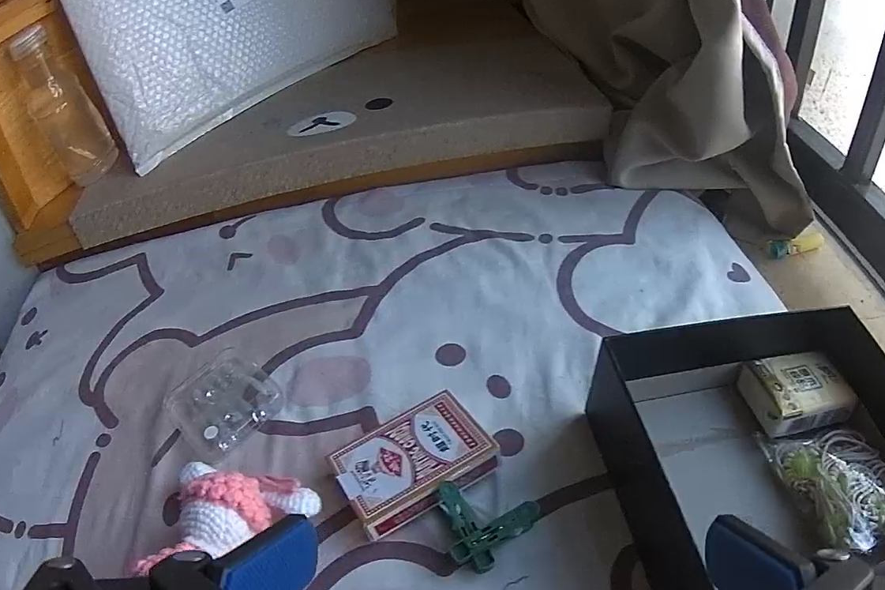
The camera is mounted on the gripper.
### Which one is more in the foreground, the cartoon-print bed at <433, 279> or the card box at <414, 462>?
The card box.

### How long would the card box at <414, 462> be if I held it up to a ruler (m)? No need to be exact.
Approx. 0.09 m.

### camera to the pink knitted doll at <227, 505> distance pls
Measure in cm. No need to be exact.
Approx. 29 cm.

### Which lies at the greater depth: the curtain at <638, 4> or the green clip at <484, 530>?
The curtain.

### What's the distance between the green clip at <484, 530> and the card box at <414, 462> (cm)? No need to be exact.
Approx. 6 cm.

